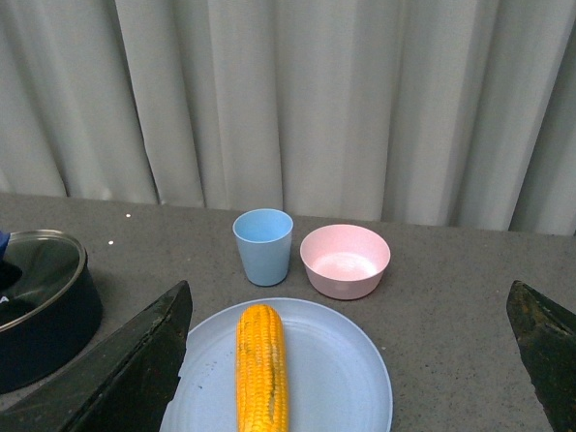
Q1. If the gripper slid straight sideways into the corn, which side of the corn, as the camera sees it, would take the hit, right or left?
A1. right

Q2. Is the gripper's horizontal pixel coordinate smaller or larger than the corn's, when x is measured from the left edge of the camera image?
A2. larger

